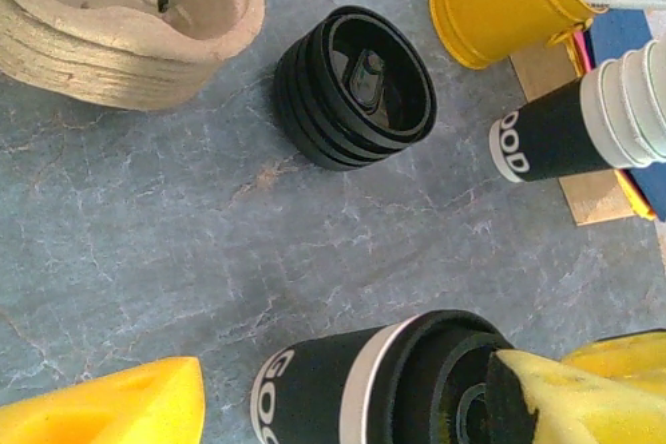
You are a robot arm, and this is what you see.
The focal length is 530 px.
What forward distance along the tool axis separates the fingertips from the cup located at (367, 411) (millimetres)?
I'd say 69 millimetres.
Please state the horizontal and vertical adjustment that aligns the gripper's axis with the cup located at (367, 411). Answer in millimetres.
It's 9 millimetres to the right and 87 millimetres down.
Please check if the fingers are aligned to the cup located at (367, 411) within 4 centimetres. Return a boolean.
false
